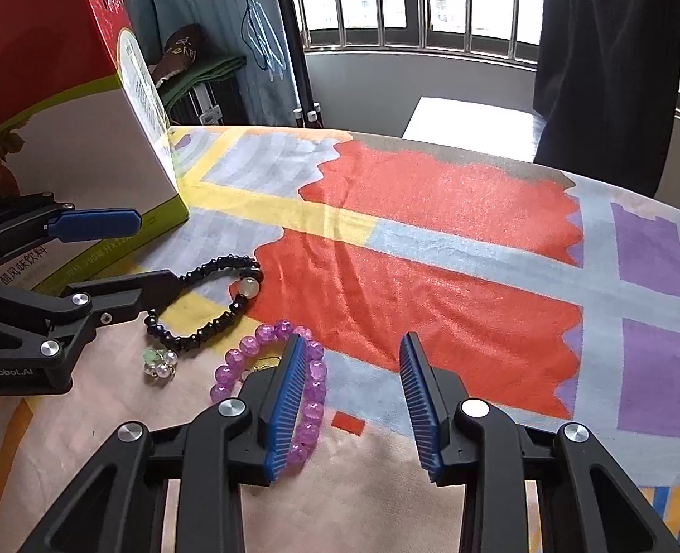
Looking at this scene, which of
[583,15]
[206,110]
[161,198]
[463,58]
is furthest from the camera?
[206,110]

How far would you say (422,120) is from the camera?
68.6 centimetres

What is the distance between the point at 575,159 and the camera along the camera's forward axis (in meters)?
0.44

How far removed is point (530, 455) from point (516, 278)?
11.9 cm

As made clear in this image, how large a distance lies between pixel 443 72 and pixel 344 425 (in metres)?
0.94

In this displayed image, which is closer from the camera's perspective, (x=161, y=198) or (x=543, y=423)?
(x=543, y=423)

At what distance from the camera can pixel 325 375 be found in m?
0.15

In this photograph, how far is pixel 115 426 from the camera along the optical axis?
145 mm

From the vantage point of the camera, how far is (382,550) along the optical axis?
0.331 feet

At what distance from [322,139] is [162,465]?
10.08 inches

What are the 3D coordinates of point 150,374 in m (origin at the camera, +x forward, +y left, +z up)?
(0.158, 0.101, -0.053)

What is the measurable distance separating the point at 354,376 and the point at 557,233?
0.472 feet

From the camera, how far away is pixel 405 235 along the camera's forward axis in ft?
0.63

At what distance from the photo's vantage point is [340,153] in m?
0.25

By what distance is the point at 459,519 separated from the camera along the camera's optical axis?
10.3 centimetres

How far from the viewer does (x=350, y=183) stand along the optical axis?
0.23 meters

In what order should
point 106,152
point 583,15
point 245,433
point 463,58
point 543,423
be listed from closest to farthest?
point 245,433
point 543,423
point 106,152
point 583,15
point 463,58

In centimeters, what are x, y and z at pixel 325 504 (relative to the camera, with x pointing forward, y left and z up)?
(11.6, 0.6, -9.1)

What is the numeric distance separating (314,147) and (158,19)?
115.7 centimetres

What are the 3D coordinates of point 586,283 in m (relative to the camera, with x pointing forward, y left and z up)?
(0.152, -0.133, -0.005)

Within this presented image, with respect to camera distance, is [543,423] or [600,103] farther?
[600,103]

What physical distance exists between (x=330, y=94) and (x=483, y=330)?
3.431 feet

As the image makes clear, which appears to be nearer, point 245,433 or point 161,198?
point 245,433
